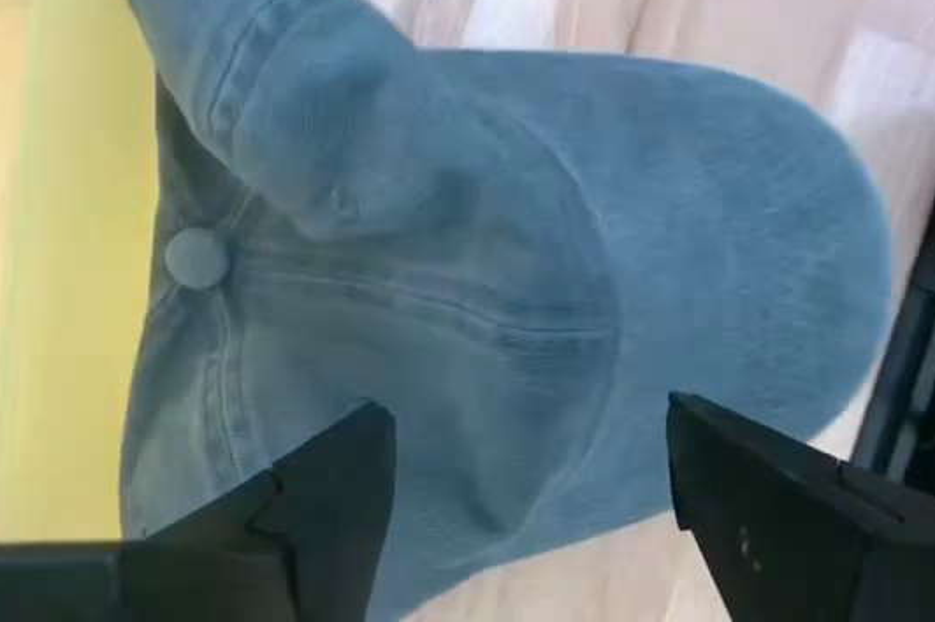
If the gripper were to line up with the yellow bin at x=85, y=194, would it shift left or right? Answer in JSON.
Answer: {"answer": "left"}
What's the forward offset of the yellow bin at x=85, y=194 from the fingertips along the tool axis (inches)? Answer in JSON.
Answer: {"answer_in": 2.9}
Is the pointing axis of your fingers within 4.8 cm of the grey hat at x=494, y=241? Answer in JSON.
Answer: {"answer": true}
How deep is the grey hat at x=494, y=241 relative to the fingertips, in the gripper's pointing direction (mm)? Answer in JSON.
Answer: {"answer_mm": 33}
